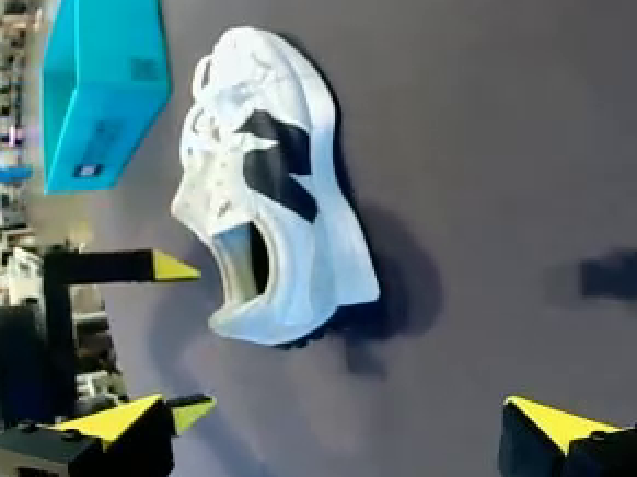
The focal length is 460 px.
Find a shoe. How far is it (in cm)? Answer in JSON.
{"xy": [259, 198], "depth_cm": 32.2}
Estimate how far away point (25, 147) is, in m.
5.699
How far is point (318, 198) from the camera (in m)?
0.355
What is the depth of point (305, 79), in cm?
36.8
